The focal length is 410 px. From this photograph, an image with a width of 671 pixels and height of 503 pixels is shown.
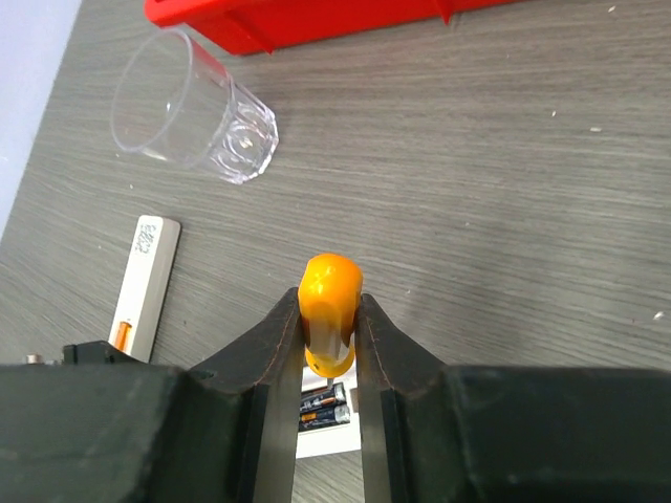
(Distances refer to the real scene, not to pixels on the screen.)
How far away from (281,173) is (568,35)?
0.193m

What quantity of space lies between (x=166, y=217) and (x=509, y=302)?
29.8 cm

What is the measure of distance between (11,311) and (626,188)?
0.639 m

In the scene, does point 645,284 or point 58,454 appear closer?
point 58,454

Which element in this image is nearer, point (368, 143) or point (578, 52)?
point (578, 52)

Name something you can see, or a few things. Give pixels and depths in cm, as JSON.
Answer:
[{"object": "batteries", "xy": [323, 401], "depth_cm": 22.6}, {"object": "white strip", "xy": [147, 281], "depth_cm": 33.1}, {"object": "orange-handled screwdriver", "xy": [331, 288], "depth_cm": 10.6}]

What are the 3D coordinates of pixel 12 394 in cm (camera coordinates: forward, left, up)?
(3.2, 2.6, -1.1)

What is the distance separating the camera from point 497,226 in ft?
0.696

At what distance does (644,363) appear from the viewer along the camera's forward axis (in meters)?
0.169

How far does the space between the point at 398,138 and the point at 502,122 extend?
6.1cm

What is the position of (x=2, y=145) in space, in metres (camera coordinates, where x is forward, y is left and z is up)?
(0.593, 0.488, 0.155)

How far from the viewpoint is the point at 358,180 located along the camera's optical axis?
26.5 centimetres

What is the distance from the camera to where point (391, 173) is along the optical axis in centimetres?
25.2

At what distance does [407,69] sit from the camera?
0.260 meters

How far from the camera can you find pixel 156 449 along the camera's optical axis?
40 mm

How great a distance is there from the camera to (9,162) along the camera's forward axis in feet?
1.977

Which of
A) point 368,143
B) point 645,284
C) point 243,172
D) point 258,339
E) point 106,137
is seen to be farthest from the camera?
point 106,137

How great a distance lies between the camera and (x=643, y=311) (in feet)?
0.567
